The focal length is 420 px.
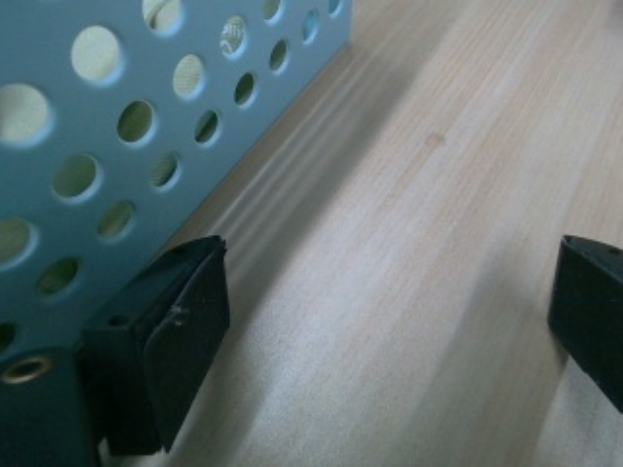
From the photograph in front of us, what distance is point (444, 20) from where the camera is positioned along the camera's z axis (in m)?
0.153

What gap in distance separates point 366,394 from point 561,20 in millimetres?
155

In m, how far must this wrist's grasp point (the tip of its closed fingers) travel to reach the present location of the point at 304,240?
0.022

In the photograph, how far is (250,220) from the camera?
0.376 feet

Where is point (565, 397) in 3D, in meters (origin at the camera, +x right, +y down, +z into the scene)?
(0.055, 0.036, 0.087)

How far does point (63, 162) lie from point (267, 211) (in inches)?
2.04

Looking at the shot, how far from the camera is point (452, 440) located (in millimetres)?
85

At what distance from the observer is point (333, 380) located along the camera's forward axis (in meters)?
0.093

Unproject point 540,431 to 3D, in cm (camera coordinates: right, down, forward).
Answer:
(4.8, 4.1, 8.4)

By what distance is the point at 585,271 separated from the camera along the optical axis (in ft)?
0.240

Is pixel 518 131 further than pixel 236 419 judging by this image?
Yes

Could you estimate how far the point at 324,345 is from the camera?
3.82 inches

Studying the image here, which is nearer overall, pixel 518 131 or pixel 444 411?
pixel 444 411

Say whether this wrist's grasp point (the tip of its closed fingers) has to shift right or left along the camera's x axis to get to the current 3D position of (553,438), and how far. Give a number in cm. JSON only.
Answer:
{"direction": "right", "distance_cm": 3.0}

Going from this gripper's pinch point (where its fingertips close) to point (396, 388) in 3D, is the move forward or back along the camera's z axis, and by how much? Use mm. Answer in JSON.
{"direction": "back", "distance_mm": 20}

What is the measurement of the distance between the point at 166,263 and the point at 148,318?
0.060 ft

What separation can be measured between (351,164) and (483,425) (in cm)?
7.5

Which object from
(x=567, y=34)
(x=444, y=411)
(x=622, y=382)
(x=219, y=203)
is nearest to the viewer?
(x=622, y=382)

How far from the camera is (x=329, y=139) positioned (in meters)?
0.127

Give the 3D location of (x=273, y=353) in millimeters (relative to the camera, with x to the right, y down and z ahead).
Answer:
(-8, 27, 97)

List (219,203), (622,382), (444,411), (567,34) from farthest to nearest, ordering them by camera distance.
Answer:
1. (567,34)
2. (219,203)
3. (444,411)
4. (622,382)

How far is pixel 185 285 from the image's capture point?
74 mm

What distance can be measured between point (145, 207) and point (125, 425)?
0.159 ft

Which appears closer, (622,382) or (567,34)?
(622,382)

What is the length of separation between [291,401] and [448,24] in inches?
5.53

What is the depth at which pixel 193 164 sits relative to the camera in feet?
0.343

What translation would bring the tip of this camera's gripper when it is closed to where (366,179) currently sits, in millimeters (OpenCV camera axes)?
(-4, -22, 8)
